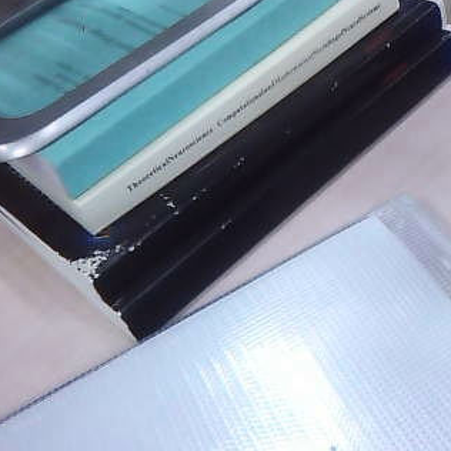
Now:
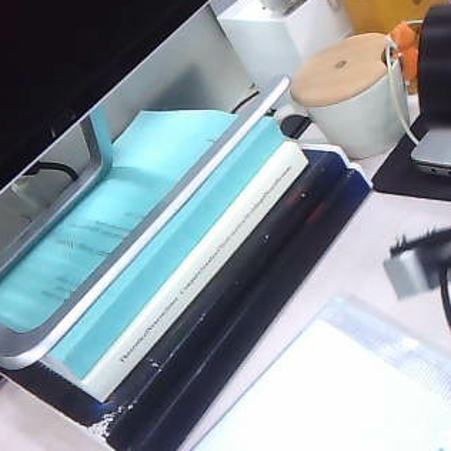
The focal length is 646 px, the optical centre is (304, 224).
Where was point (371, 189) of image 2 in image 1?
out of view
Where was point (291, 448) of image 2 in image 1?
[330, 347]
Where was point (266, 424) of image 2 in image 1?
[298, 310]
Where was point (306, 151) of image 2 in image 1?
out of view
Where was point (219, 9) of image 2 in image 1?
out of view
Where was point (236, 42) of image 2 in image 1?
out of view
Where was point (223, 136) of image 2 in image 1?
out of view
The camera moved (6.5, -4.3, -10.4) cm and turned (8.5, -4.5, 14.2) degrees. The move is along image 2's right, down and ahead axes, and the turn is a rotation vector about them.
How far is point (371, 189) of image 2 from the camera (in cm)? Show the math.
In image 1: out of view, so can't triangulate
Estimated depth ≈ 56.7 cm
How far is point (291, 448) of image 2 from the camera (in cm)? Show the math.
In image 1: (330, 347)
Lens distortion: small
With the camera's turn undone = (330, 347) rotated by (-8.5, 4.5, -14.2) degrees = (426, 433)
Parallax in x = 426 - 291 = 135 px
Pixels from centre = 426 - 304 = 122 px
Depth = (focal length · move right - pixels from centre · move ahead) / parallax = (646 · 6.5 - 122 · (-10.4)) / 135 = (4199 - (-1268.8)) / 135 = 5467.8 / 135 = 40.5 cm
